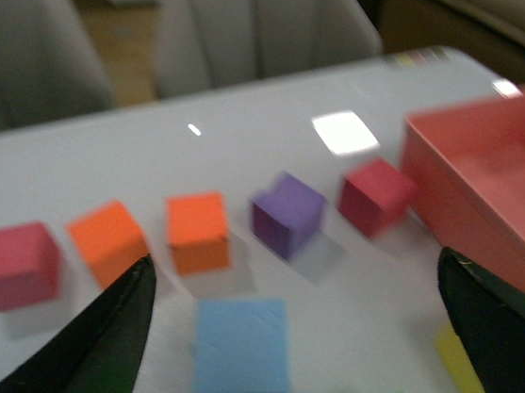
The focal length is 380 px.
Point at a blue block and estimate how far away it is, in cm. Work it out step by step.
Pixel: (240, 345)
Edges: (195, 345), (287, 345)
Size in the image = 287 - 195 = 92 px
Actual size ≈ 6.8 cm
Distance = focal length × actual size / size in the image = 380 × 6.8 / 92 = 28.1 cm
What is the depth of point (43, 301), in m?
0.367
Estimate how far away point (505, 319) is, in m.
0.076
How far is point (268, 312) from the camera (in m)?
0.296
